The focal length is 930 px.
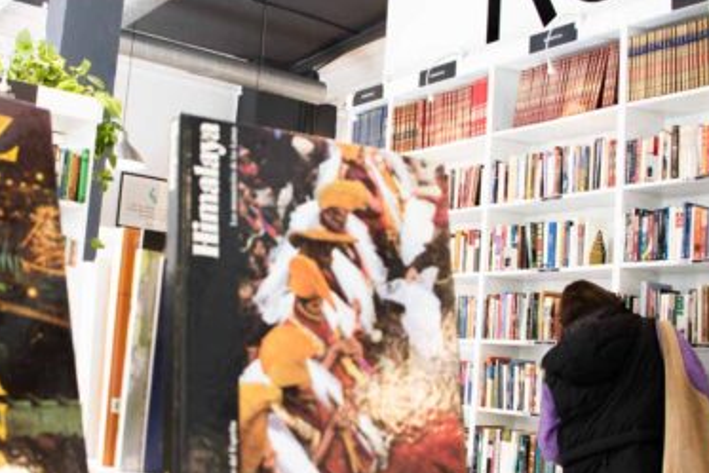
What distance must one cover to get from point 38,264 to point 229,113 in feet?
29.6

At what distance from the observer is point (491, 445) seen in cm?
466

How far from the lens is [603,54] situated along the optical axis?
4491mm

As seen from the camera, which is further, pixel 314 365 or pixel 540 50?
pixel 540 50

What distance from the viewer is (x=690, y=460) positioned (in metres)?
2.82

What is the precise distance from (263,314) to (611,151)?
3853 mm

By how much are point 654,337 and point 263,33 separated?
6114 millimetres

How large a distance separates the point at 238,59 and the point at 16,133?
27.8 feet

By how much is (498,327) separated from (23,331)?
13.8 ft

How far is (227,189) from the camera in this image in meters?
0.72

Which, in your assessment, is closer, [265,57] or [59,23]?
[59,23]

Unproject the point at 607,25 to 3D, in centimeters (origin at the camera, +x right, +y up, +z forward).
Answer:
(114, 96, 442)

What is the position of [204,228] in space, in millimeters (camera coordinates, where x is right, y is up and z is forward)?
(-114, 6, 699)

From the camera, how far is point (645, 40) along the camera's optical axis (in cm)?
427

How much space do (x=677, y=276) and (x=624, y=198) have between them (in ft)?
1.34

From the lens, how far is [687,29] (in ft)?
13.4

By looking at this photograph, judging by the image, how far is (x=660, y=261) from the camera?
4053mm

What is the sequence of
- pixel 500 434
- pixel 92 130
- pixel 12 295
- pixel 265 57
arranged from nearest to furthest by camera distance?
pixel 12 295, pixel 92 130, pixel 500 434, pixel 265 57

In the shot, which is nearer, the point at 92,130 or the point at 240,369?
the point at 240,369

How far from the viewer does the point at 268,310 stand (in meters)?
0.71

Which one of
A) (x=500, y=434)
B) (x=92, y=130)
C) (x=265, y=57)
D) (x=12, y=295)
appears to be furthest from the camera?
(x=265, y=57)

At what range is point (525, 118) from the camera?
4.81 meters

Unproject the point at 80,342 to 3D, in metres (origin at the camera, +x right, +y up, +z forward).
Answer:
(-0.30, -0.12, 1.01)
